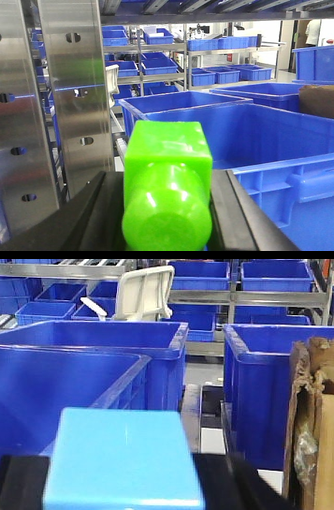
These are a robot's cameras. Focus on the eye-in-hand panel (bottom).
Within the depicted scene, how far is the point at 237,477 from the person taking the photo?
106mm

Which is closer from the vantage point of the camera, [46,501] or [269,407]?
[46,501]

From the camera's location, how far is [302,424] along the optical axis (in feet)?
1.135

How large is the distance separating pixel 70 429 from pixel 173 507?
33 millimetres

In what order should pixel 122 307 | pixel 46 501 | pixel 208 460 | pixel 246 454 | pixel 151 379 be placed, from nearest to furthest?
1. pixel 46 501
2. pixel 208 460
3. pixel 151 379
4. pixel 246 454
5. pixel 122 307

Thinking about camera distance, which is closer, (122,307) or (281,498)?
(281,498)

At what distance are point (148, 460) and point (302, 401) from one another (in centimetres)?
26.8

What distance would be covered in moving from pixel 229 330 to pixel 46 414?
0.419 metres

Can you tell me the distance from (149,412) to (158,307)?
2366 mm

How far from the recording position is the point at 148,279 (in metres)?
2.311

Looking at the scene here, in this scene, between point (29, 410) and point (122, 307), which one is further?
point (122, 307)

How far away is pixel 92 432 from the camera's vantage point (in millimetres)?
107

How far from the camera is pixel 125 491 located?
0.295 ft

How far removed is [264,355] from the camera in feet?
2.125

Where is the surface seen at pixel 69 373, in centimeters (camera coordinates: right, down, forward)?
(-13.8, -1.5, 63.9)

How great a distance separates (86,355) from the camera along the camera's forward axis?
2.068 feet

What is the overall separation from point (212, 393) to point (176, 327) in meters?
0.179

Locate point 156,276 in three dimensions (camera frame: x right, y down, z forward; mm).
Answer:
(-52, -554, 2336)

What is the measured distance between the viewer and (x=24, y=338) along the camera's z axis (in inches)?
36.91

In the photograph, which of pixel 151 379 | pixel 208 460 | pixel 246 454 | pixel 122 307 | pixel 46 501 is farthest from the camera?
pixel 122 307

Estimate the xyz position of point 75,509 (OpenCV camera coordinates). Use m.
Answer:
(-0.017, 0.024, 0.087)

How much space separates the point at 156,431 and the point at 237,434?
0.613 metres

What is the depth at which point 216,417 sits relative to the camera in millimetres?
1104
